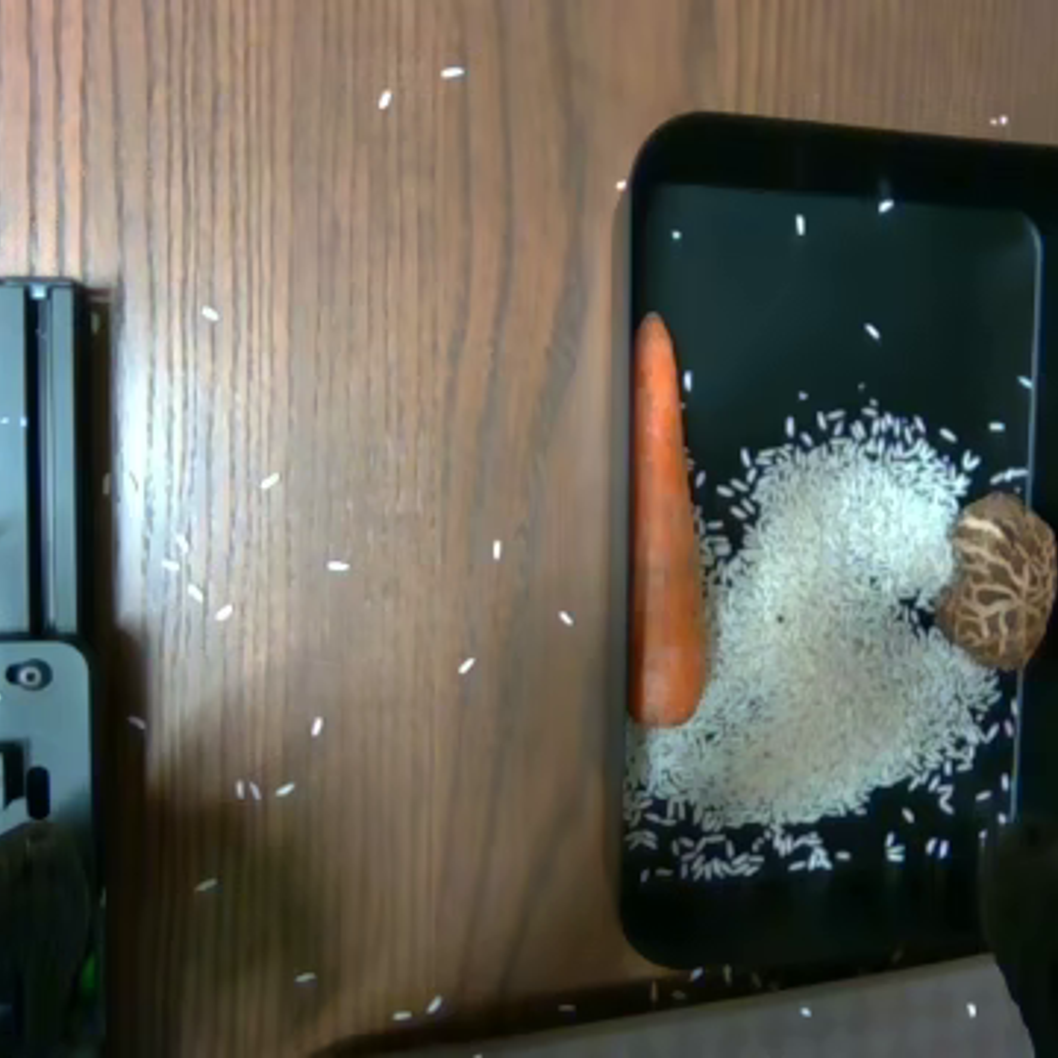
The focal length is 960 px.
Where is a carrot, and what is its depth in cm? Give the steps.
Pixel: (668, 598)
Edge pixels: (666, 724), (670, 342)
Apparent span = √((670 - 666)² + (724 - 342)²) = 382 px
Actual span ≈ 12.6 cm
Depth = focal length · actual span / apparent span = 960 · 12.6 / 382 = 31.7 cm
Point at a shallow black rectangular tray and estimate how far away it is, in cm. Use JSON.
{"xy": [988, 274], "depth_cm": 35.1}
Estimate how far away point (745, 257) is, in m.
0.330
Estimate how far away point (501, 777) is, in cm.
33.1
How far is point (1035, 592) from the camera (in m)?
0.336
